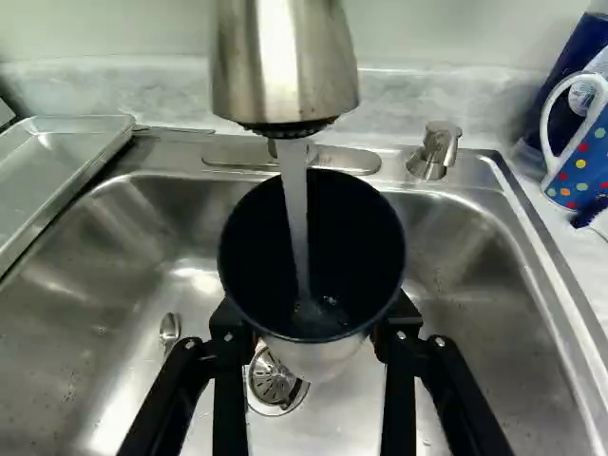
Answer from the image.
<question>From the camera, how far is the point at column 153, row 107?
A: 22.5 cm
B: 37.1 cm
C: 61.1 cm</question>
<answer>B</answer>
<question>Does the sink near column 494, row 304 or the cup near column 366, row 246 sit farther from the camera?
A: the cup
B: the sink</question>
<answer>B</answer>
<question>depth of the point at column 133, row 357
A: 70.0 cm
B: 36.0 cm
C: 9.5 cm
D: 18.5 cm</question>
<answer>B</answer>
